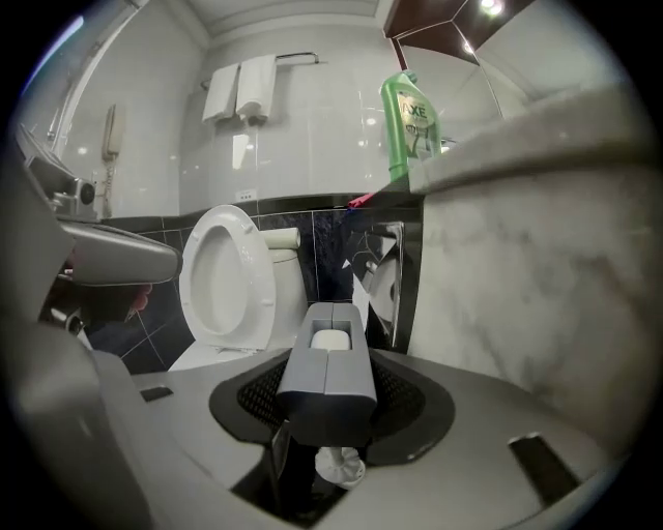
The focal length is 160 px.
depth difference (point (318,290) farther than point (276,289)): 29.0 centimeters.
depth difference (point (275,147) farther than point (345,346)): 44.8 centimeters.
point (376,131) depth estimate: 52.6 centimeters.
point (329,245) ↔ point (276,289) distance: 31.6 centimeters.
